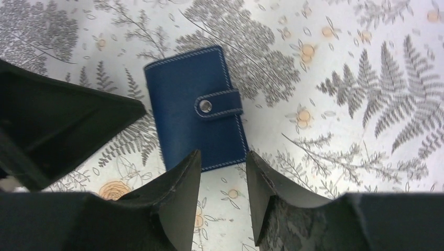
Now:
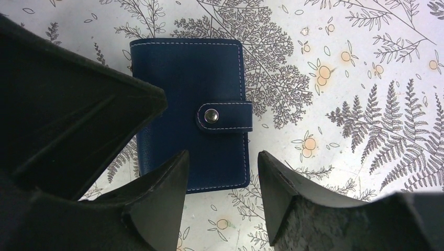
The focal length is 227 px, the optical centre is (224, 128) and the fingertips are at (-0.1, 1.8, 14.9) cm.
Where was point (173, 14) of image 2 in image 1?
[174, 35]
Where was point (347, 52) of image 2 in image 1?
[328, 27]
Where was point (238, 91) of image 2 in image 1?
[225, 83]
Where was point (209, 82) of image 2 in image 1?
[201, 80]
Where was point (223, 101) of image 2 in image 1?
[214, 93]
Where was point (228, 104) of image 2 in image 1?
[217, 95]
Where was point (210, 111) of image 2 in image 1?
[204, 102]
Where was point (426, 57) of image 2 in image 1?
[422, 11]
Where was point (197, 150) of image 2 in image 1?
[201, 135]
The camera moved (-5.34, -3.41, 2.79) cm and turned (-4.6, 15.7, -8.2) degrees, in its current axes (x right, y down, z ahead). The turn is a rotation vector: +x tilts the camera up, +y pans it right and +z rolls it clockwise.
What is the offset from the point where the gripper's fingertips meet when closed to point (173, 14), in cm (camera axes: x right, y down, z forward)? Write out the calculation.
Match in image 1: (174, 35)
Lens distortion: small
Without the rotation = (174, 35) rotated by (4.6, -15.7, 8.2) degrees = (117, -10)
Shift in x = 117 - 173 = -56 px
Pixels from centre = 117 - 224 = -107 px
Depth = (focal length * move right - pixels from centre * move ahead) / shift = (227 * (-5.34) - (-107) * 2.79) / (-56) = (-1212.18 - (-298.53)) / (-56) = -913.65 / (-56) = 16.3 cm
Right of the camera = (x - centre x) * depth / focal length = (173 - 224) * 16.3 / 227 = -3.7 cm
Down from the camera = (y - centre y) * depth / focal length = (14 - 128) * 16.3 / 227 = -8.2 cm
Offset = (right, down, depth) - fingertips = (-3.7, -8.2, 16.3) - (-0.1, 1.8, 14.9) = (-3.6, -10.0, 1.4) cm
If I closed now, would that point be between the fingertips? no
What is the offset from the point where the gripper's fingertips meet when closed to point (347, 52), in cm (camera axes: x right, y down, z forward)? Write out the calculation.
Match in image 1: (328, 27)
Lens distortion: small
Without the rotation = (328, 27) rotated by (4.6, -15.7, 8.2) degrees = (275, 26)
Shift in x = 275 - 347 = -72 px
Pixels from centre = 275 - 224 = 51 px
Depth = (focal length * move right - pixels from centre * move ahead) / shift = (227 * (-5.34) - 51 * 2.79) / (-72) = (-1212.18 - 142.29) / (-72) = -1354.47 / (-72) = 18.8 cm
Right of the camera ~ 10.3 cm
Down from the camera ~ -6.4 cm
Offset = (right, down, depth) - fingertips = (10.3, -6.4, 18.8) - (-0.1, 1.8, 14.9) = (10.4, -8.2, 3.9) cm
If I closed now, would that point be between the fingertips? no
